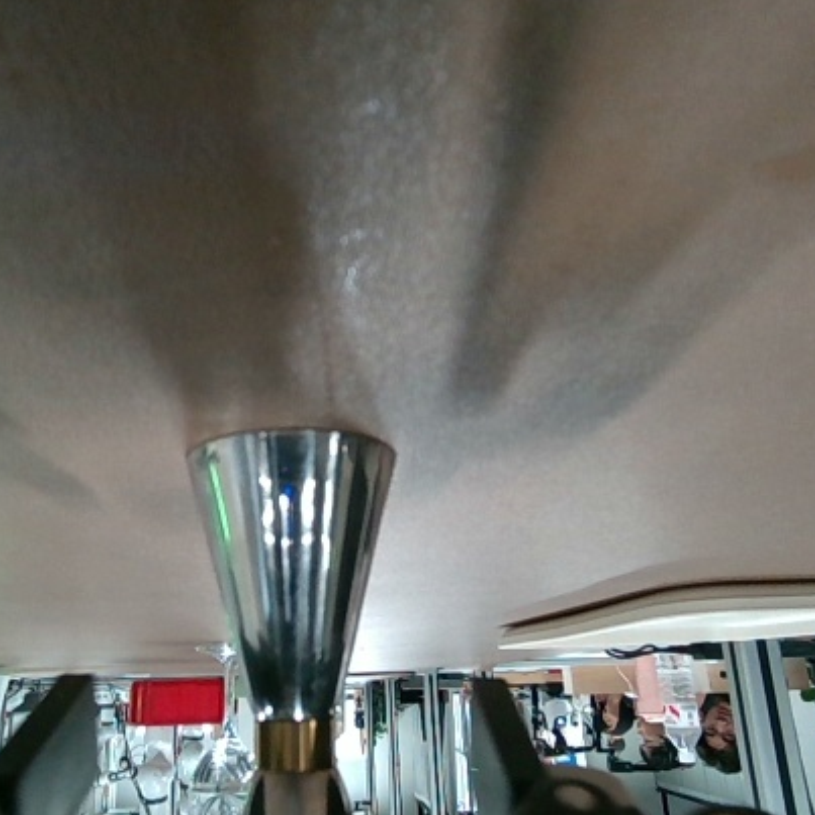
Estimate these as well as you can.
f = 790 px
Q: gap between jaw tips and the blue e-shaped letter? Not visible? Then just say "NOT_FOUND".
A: NOT_FOUND
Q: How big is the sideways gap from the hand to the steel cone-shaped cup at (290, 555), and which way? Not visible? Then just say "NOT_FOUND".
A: Right by 0.4 centimetres.
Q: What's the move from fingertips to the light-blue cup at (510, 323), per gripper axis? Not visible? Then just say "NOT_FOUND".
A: NOT_FOUND
